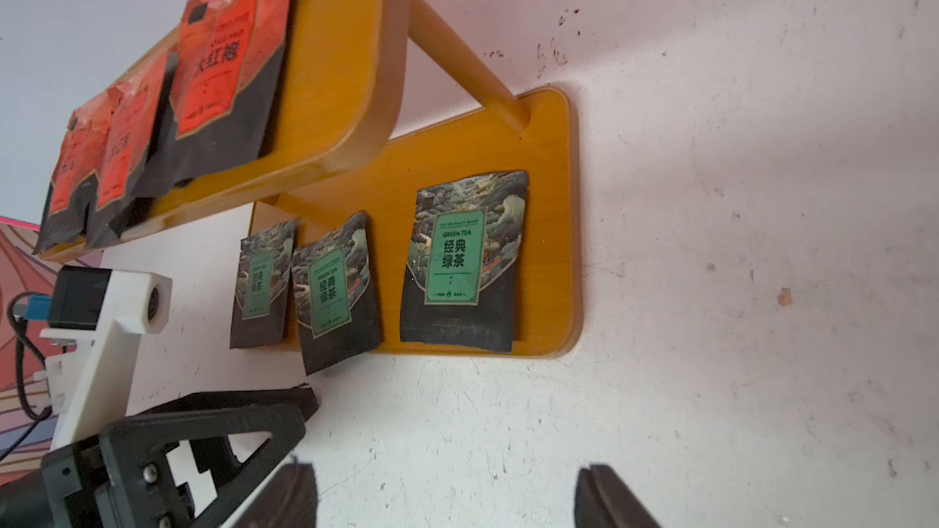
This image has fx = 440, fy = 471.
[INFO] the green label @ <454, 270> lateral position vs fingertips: Left by 0.1 centimetres
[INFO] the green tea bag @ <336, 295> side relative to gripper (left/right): Left
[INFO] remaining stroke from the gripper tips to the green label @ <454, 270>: 14.8 centimetres
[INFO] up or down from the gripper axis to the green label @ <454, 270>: Down
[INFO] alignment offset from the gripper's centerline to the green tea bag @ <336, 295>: Left by 7.9 centimetres / down by 7.4 centimetres
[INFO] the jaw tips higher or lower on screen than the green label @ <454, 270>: Lower
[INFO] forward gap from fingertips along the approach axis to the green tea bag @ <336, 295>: 18.4 centimetres
